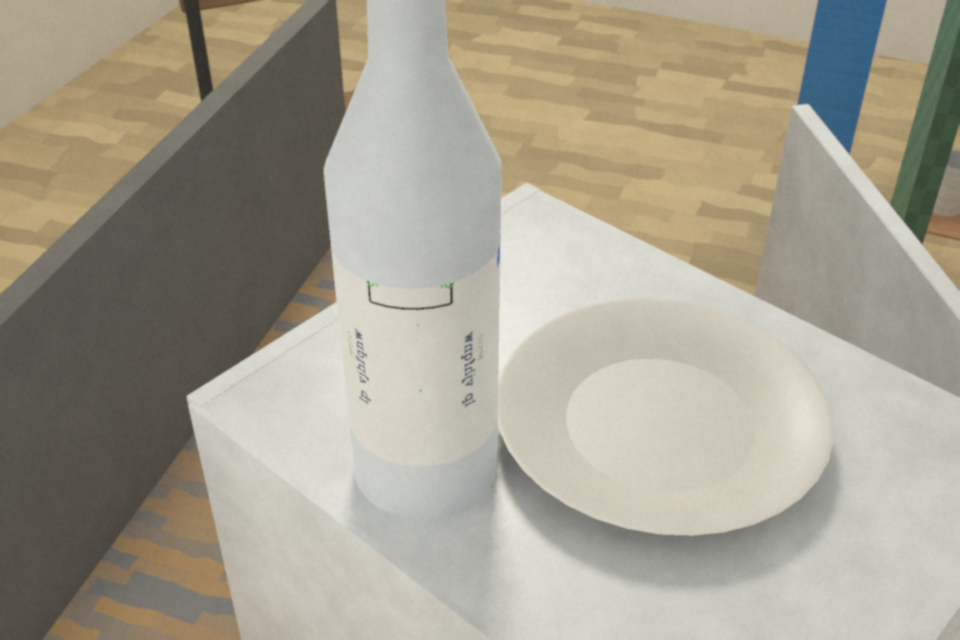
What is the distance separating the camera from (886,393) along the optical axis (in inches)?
25.90

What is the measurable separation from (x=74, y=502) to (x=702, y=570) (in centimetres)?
51.7

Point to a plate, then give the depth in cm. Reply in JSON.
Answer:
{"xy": [664, 416], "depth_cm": 63.8}

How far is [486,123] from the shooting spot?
3.194 m

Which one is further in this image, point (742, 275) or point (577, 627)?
point (742, 275)

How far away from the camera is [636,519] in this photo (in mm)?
567

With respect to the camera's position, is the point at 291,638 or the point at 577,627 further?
the point at 291,638

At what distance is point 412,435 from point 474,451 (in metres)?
0.038

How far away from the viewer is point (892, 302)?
2.583 feet

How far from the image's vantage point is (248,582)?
727 mm

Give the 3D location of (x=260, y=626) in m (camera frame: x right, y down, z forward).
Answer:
(-0.142, 0.199, 0.753)

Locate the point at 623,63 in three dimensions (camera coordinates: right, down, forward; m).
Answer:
(0.428, -0.765, 3.460)

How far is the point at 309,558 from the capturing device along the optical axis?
2.090 feet

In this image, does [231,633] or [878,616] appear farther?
[231,633]

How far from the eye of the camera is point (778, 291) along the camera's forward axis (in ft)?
3.201

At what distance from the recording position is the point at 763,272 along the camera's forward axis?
1003 mm

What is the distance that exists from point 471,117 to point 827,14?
2.119 m

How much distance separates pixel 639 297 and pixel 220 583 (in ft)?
1.375
